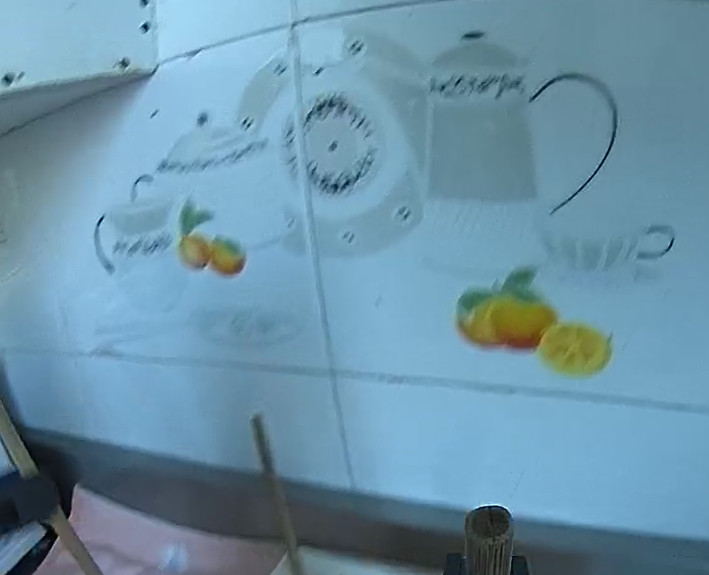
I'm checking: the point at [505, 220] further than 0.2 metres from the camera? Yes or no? yes
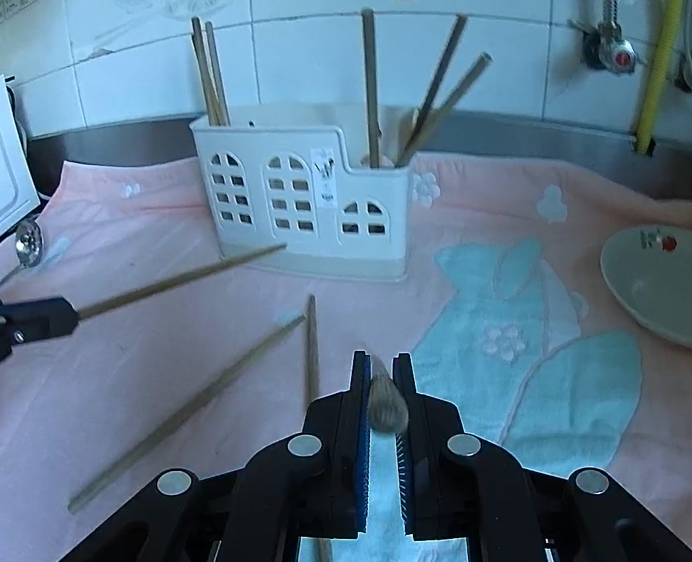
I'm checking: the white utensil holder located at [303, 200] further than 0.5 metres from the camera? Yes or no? no
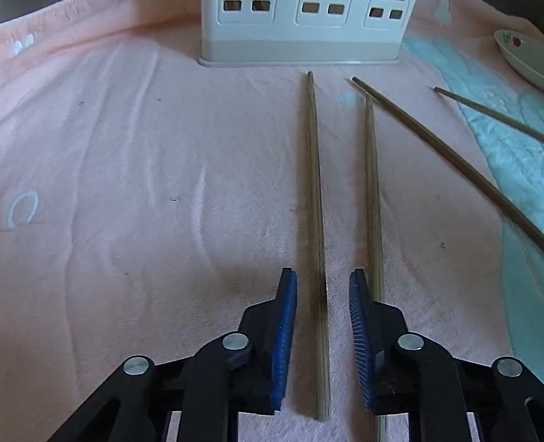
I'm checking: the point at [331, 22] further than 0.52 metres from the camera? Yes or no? no
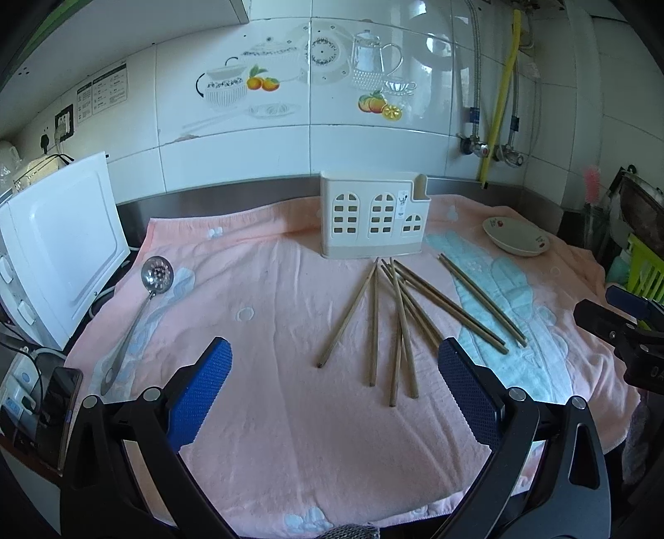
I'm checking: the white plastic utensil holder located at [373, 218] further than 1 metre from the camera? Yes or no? no
